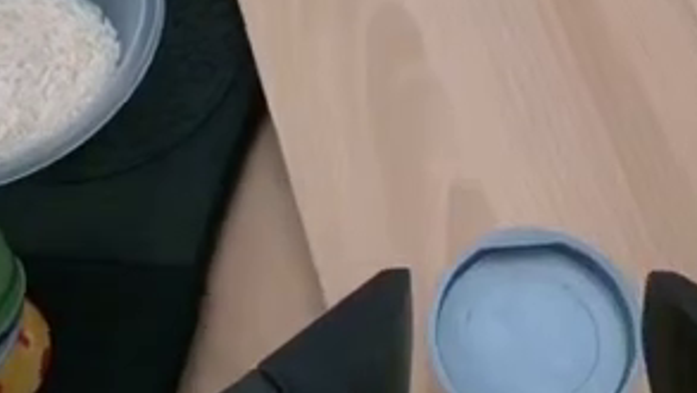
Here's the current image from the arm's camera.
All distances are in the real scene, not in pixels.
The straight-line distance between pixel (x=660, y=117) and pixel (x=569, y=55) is 4.9 cm.
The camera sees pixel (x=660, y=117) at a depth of 31.7 cm.
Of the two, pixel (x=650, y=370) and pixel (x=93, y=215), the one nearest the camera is pixel (x=650, y=370).
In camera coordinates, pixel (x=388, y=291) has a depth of 9.6 cm.
